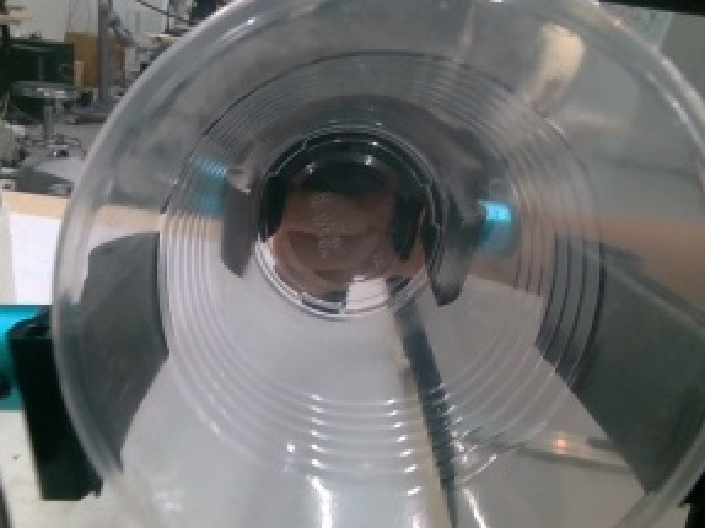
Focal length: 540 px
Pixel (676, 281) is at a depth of 9.3 cm.
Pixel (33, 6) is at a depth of 296.8 cm.
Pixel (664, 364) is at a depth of 9.3 cm.
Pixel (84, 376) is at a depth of 8.4 cm.
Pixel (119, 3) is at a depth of 311.6 cm.
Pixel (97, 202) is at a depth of 8.5 cm.
